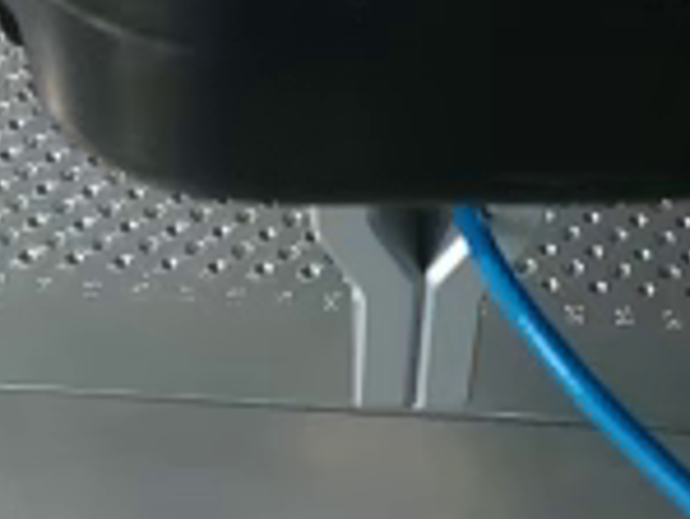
**Question:** Say how far pixel (25, 331) is from pixel (289, 419). In mm, please. Tell me briefly.
**Answer:** My estimate is 115 mm.

**Question:** Not the pixel distance, the real one: how far is pixel (317, 391) from pixel (483, 433) in mm? Tell me briefly.
**Answer:** They're about 66 mm apart.

**Question:** Give the depth of pixel (289, 419) relative to the camera. In mm, please. Tell me briefly.
**Answer:** 537 mm from the camera.

